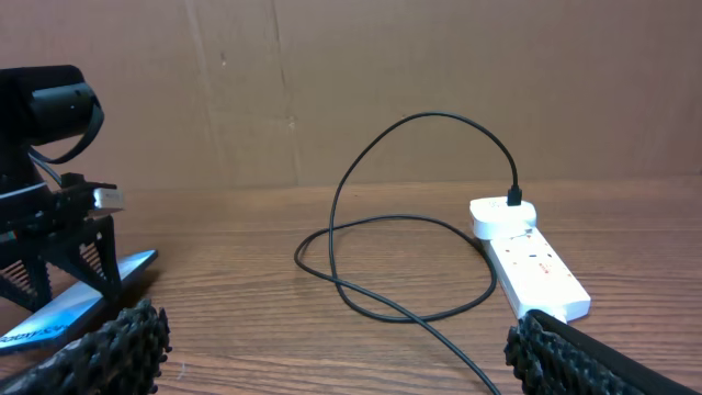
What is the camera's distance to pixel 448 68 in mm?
546

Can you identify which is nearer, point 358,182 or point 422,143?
point 422,143

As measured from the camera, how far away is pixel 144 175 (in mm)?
691

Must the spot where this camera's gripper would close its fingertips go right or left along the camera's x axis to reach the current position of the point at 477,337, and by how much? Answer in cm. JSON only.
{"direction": "right", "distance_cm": 11.4}

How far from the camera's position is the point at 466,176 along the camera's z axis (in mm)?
611

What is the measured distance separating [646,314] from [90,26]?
84.0cm

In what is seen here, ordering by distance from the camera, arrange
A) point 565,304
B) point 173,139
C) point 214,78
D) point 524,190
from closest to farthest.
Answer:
point 565,304, point 524,190, point 214,78, point 173,139

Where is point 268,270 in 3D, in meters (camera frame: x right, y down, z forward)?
(-0.096, 0.089, 0.428)

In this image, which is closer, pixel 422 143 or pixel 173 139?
pixel 422 143

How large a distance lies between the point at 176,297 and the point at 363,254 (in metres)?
0.220

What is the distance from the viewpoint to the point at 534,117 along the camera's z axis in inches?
22.00

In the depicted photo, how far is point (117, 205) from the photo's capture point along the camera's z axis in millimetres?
400

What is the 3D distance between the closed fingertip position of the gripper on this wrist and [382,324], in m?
0.257

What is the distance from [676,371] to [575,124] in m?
0.394

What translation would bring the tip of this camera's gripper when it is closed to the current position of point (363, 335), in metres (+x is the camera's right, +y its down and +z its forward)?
(0.015, 0.092, 0.230)

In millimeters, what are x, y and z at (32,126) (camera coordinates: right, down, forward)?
(-273, -60, 305)

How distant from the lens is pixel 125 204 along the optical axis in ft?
2.130

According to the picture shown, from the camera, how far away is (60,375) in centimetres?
6.1

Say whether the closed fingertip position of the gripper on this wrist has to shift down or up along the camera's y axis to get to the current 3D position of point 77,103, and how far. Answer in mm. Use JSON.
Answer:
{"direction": "up", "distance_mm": 122}

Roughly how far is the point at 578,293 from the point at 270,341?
27.9 cm

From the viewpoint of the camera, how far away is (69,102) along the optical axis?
0.328 metres

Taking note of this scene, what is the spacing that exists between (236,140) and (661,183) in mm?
691

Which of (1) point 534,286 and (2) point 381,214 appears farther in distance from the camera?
(2) point 381,214

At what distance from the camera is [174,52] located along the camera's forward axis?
586 millimetres

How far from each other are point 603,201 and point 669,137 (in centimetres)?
16.7

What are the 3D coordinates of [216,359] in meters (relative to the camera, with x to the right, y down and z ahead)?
(-0.117, 0.145, 0.315)

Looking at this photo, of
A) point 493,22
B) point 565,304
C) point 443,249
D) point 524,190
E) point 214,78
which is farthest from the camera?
point 214,78
